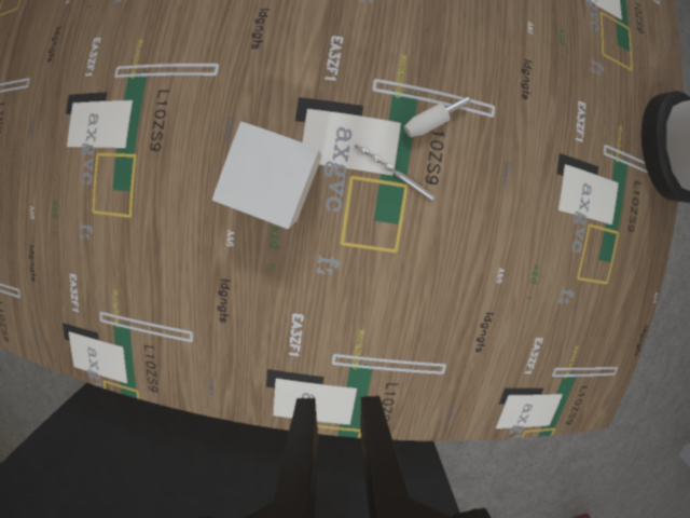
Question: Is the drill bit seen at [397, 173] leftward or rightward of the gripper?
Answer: right

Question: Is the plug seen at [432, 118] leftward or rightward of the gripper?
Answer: right

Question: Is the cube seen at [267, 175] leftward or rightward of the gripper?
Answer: left

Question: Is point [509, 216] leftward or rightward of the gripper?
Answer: right

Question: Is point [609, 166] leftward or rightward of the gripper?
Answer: right

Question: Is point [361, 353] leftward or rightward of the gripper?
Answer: right

